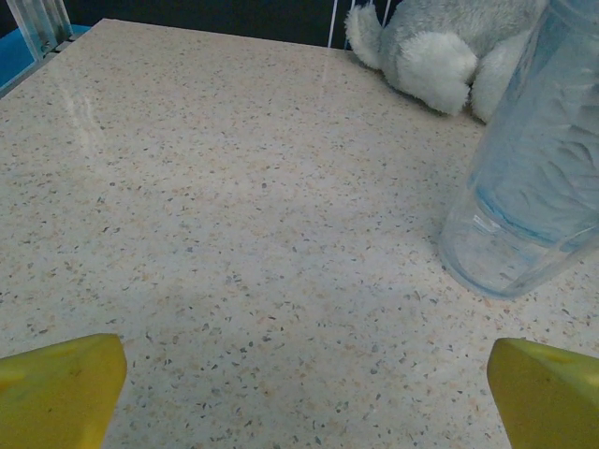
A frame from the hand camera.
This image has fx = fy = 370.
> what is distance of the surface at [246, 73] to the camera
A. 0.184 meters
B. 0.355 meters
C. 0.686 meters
B.
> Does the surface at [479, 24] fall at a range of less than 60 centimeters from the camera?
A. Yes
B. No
A.
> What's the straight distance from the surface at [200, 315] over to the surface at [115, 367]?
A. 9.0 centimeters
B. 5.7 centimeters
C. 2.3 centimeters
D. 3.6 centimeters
A.
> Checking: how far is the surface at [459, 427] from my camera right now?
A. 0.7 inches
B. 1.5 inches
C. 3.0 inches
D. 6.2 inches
D.
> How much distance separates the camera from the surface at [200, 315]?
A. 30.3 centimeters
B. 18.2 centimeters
B.
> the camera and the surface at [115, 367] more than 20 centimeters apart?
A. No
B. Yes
A.
